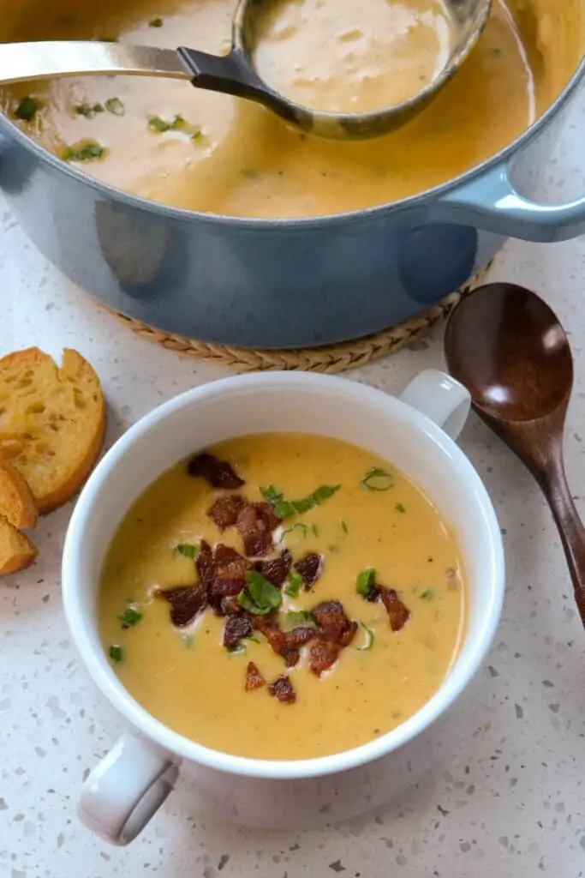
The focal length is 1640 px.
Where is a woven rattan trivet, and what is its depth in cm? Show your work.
Pixel: (308, 356)
Opposite edges: (124, 324), (482, 282)
Apparent size = √((482 − 124)² + (324 − 282)²) = 360 px
True size ≈ 15.5 cm
Distance from the camera = focal length × true size ÷ apparent size = 1640 × 15.5 ÷ 360 = 70.6 cm
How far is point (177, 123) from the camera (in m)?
0.730
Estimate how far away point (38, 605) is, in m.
0.659
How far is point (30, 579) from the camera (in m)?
0.665
